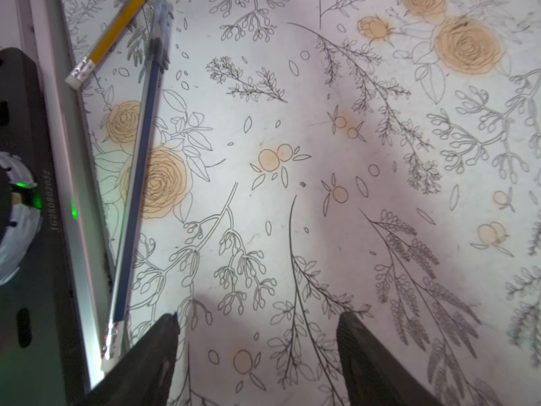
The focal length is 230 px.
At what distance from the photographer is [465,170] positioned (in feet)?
0.42

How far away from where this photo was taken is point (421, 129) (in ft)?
0.43

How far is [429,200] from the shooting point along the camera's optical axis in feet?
0.41

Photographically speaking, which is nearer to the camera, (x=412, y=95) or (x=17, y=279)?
(x=17, y=279)

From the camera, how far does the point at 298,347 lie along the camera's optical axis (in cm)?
10.7

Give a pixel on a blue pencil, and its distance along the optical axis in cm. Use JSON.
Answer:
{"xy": [135, 176], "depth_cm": 12.1}

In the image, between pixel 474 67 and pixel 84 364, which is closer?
pixel 84 364

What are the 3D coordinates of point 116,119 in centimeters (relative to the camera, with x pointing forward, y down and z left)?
(13.1, -4.7, 9.3)

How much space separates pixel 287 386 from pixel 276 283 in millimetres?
41

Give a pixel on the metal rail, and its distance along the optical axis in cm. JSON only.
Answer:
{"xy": [76, 169], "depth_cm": 12.4}

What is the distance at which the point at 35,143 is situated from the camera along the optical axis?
11.7 cm

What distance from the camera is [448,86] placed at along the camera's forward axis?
13.9cm

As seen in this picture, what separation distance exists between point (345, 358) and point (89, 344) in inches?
4.58

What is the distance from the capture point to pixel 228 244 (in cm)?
11.7

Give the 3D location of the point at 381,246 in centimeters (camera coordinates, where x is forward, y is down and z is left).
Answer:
(11.8, 2.0, -5.5)

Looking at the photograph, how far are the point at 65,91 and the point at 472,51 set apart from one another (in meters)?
0.25

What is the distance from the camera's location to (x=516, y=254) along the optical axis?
0.389ft

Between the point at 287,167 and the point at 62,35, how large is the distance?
17.6cm

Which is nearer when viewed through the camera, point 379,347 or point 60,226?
point 379,347
